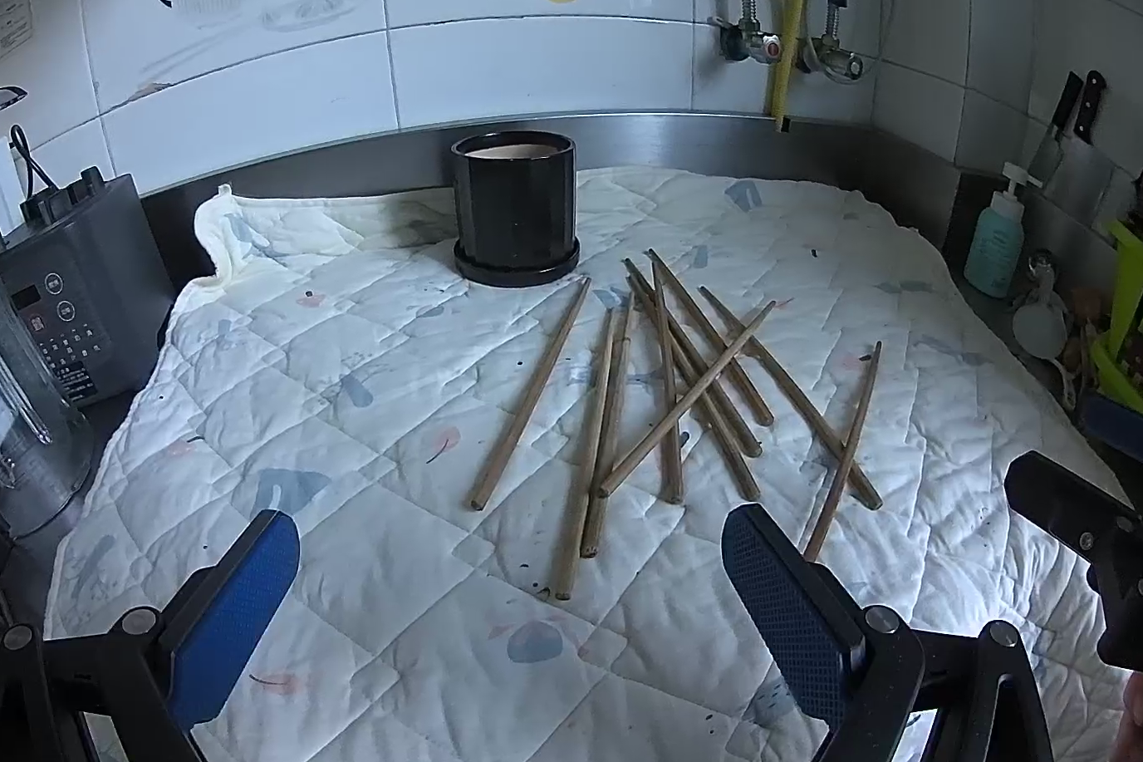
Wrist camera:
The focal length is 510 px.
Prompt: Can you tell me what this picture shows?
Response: Several brown chopsticks lie scattered on a white quilted cloth in front of a black cylindrical pot, with gripper jaws in the foreground and kitchen items around the edges.

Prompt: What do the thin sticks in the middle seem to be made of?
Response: Wood or bamboo

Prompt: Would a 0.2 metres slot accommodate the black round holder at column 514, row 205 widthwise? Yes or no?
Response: Yes

